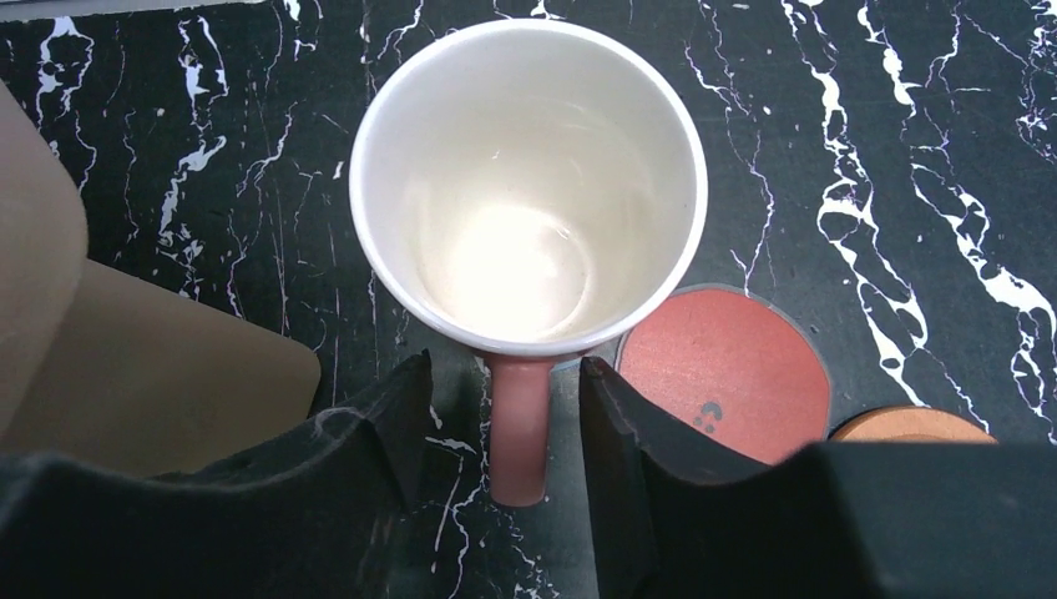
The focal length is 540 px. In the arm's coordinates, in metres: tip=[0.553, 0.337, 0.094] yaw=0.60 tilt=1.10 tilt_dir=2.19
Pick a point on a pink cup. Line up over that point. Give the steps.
Pink cup: pixel (530, 181)
Where the gripper would land: (500, 368)
Error right in the image: about 0.009 m
Error up in the image: about 0.057 m
Image right, in the arm's axes = (cos(yaw), sin(yaw)) = (cos(0.60), sin(0.60)) = (0.825, 0.565)
Image up, in the arm's axes = (-sin(yaw), cos(yaw)) = (-0.565, 0.825)
Move = error right * image right + error up * image up = 0.009 * (0.825, 0.565) + 0.057 * (-0.565, 0.825) = (-0.025, 0.052) m
New position = tip + move = (0.553, 0.337) + (-0.025, 0.052) = (0.528, 0.389) m
Distance to move = sqrt((-0.025)^2 + 0.052^2) = 0.058 m
Lined up before the move (within 0.02 m)? 0.058 >= 0.02, so no
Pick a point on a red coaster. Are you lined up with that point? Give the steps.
Red coaster: pixel (717, 358)
Where the gripper would land: (500, 368)
Error right in the image: about 0.083 m
Error up in the image: about 0.011 m
Image right, in the arm's axes = (cos(yaw), sin(yaw)) = (cos(0.60), sin(0.60)) = (0.825, 0.565)
Image up, in the arm's axes = (-sin(yaw), cos(yaw)) = (-0.565, 0.825)
Move = error right * image right + error up * image up = 0.083 * (0.825, 0.565) + 0.011 * (-0.565, 0.825) = (0.062, 0.056) m
New position = tip + move = (0.553, 0.337) + (0.062, 0.056) = (0.615, 0.393) m
Distance to move = sqrt(0.062^2 + 0.056^2) = 0.084 m
Lined up (within 0.02 m)? 0.084 >= 0.02, so no
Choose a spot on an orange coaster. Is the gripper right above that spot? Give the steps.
Orange coaster: pixel (923, 424)
Where the gripper would land: (500, 368)
Error right in the image: about 0.161 m
Error up in the image: about -0.017 m
Image right, in the arm's axes = (cos(yaw), sin(yaw)) = (cos(0.60), sin(0.60)) = (0.825, 0.565)
Image up, in the arm's axes = (-sin(yaw), cos(yaw)) = (-0.565, 0.825)
Move = error right * image right + error up * image up = 0.161 * (0.825, 0.565) + (-0.017) * (-0.565, 0.825) = (0.142, 0.077) m
New position = tip + move = (0.553, 0.337) + (0.142, 0.077) = (0.695, 0.414) m
Distance to move = sqrt(0.142^2 + 0.077^2) = 0.162 m
Lined up (within 0.02 m)? 0.162 >= 0.02, so no
